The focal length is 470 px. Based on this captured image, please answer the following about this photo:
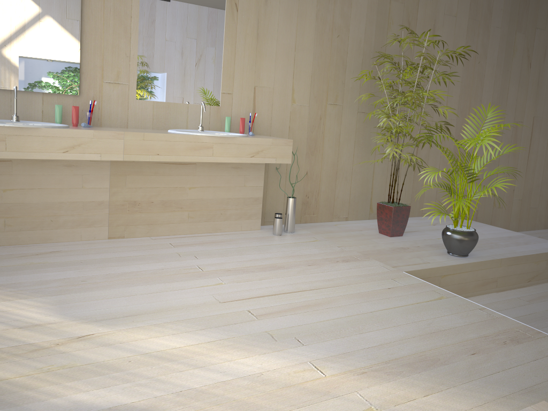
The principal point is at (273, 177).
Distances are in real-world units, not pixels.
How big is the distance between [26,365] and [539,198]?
612 centimetres

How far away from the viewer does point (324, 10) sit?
406 centimetres

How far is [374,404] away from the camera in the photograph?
5.17 ft

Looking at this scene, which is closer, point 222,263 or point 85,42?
point 222,263

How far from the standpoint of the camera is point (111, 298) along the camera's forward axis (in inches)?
90.2

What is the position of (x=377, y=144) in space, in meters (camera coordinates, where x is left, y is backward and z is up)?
(-1.00, -4.57, 0.31)

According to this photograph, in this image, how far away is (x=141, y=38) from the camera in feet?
11.0

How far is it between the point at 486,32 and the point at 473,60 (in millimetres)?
352

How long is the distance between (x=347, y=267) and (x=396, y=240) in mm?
993

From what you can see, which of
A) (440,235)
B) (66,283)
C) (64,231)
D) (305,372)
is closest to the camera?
(305,372)

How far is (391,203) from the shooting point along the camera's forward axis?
4036mm

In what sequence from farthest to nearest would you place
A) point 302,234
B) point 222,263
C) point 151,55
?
point 302,234 > point 151,55 > point 222,263

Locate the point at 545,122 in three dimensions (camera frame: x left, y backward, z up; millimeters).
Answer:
(-3359, -5871, 672)

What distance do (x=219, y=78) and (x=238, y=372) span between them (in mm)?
2479

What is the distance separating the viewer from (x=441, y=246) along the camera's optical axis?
379 cm

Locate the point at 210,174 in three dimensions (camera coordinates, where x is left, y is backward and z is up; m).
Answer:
(0.48, -3.61, 0.02)

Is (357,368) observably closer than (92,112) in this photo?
Yes

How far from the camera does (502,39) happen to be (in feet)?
17.3

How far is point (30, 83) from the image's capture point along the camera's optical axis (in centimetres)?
303

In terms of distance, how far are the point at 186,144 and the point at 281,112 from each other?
46.0 inches

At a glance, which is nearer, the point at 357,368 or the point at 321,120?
the point at 357,368

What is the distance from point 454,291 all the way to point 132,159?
2.36 m

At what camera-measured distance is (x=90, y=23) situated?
10.4 feet
